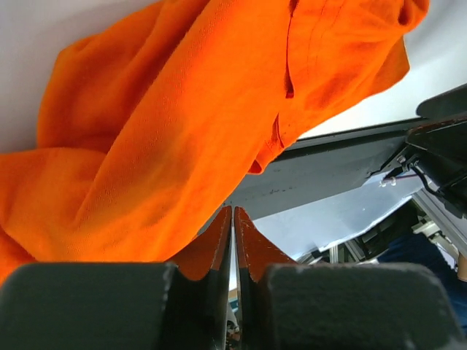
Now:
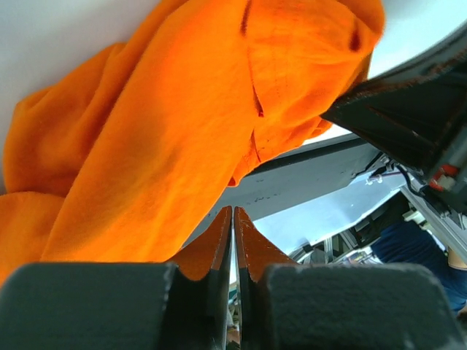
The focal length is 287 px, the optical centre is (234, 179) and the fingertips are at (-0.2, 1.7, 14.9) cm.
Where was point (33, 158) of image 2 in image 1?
[72, 109]
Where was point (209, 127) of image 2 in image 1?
[240, 102]
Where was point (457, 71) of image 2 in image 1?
out of view
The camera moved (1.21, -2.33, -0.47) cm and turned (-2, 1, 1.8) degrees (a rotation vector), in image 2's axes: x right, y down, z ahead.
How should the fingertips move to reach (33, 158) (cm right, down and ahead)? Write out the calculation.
In image 1: (72, 109)
Lens distortion: small
Corrected for the turn = (72, 109) rotated by (2, -1, -1.8) degrees = (62, 103)
Shift in y = 103 - 158 = -55 px
Pixels from centre = 103 - 179 = -76 px
Depth = (focal length · move down - pixels from centre · move ahead) / shift = (287 · (-2.33) - (-76) · (-0.47)) / (-55) = (-668.71 - 35.72) / (-55) = -704.43 / (-55) = 12.8 cm
Right of the camera = (x - centre x) · depth / focal length = (33 - 234) · 12.8 / 287 = -9.0 cm
Down from the camera = (y - centre y) · depth / focal length = (158 - 179) · 12.8 / 287 = -0.9 cm
From the fingertips = (right, down, depth) - fingertips = (-9.0, -0.9, 12.8) - (-0.2, 1.7, 14.9) = (-8.8, -2.6, -2.1) cm
If I closed now, would that point be between the fingertips? no
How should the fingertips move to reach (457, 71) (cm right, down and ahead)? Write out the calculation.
In image 1: out of view, so can't triangulate
Depth ≈ 13.1 cm
Right of the camera = (x - centre x) · depth / focal length = (457 - 234) · 13.1 / 287 = 10.2 cm
Down from the camera = (y - centre y) · depth / focal length = (71 - 179) · 13.1 / 287 = -4.9 cm
From the fingertips = (right, down, depth) - fingertips = (10.2, -4.9, 13.1) - (-0.2, 1.7, 14.9) = (10.4, -6.6, -1.8) cm
If I closed now, would that point be between the fingertips? no
